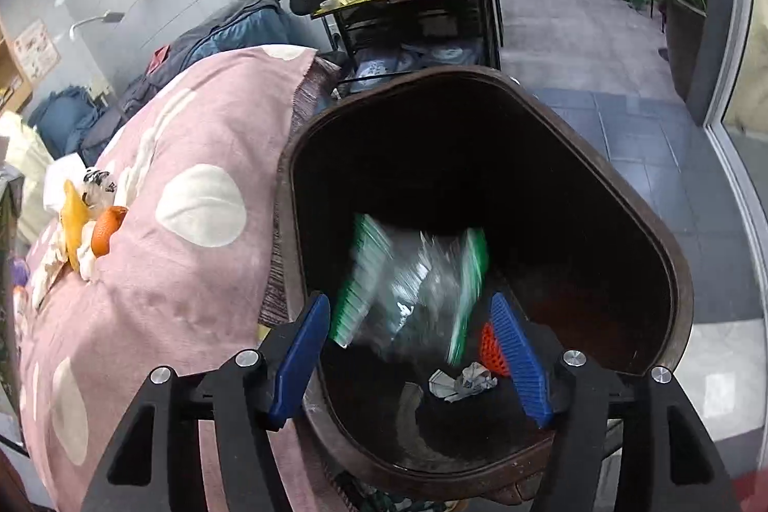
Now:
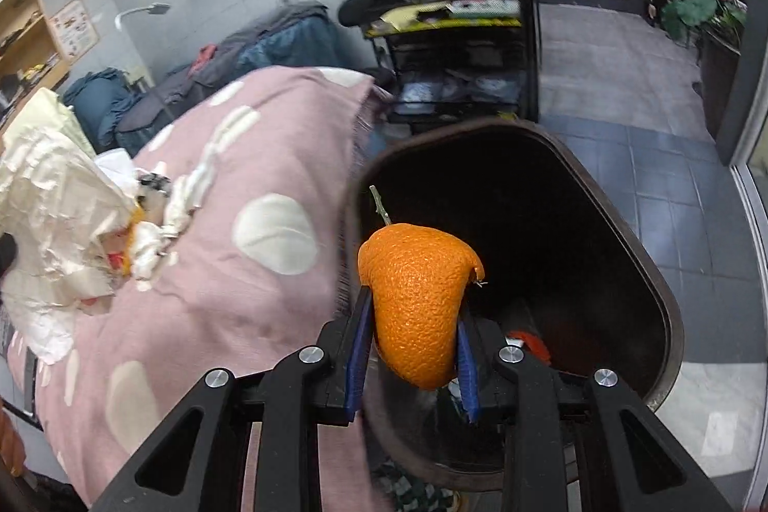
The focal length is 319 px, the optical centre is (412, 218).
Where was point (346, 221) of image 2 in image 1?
[282, 188]
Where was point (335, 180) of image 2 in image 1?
[269, 147]
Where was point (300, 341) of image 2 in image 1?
[220, 322]
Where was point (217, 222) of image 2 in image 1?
[145, 202]
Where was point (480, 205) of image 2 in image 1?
[436, 165]
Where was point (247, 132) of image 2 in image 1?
[182, 112]
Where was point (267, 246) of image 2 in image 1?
[187, 218]
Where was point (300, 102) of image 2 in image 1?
[237, 76]
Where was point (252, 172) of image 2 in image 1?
[182, 147]
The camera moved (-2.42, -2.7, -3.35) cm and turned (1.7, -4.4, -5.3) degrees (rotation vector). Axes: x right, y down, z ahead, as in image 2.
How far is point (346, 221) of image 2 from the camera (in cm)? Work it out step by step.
Match in image 1: (282, 188)
Lens distortion: too large to triangulate
Depth by eye ≈ 26.3 cm
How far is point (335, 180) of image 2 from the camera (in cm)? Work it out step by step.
Match in image 1: (269, 147)
Lens distortion: too large to triangulate
Depth by eye ≈ 29.6 cm
